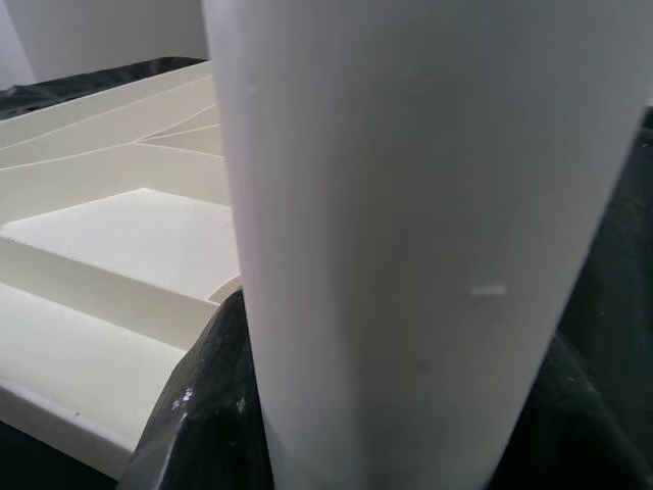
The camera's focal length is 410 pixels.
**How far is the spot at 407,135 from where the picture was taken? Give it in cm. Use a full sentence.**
The spot at 407,135 is at a depth of 4.8 cm.

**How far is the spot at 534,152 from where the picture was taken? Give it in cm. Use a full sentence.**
The spot at 534,152 is at a depth of 4.8 cm.

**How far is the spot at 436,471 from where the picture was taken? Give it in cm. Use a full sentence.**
The spot at 436,471 is at a depth of 5.6 cm.

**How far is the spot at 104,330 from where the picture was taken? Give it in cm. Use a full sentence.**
The spot at 104,330 is at a depth of 14.9 cm.

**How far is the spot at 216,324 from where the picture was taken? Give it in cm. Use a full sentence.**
The spot at 216,324 is at a depth of 6.6 cm.

